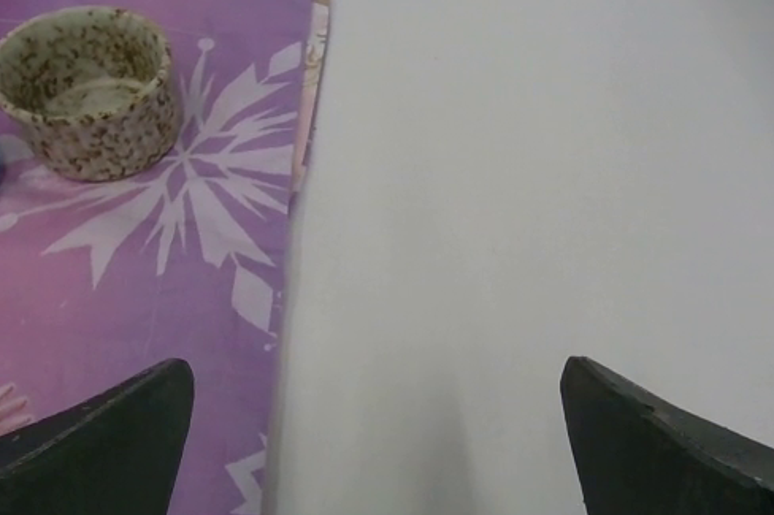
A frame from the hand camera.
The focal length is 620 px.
Question: Along the approach axis only, how far from the fingertips to the cup @ (83, 91) in mm? A rough figure will do. Just the number.
Answer: 176

Question: is the cup @ (83, 91) on the gripper's right side
True or false?
Answer: False

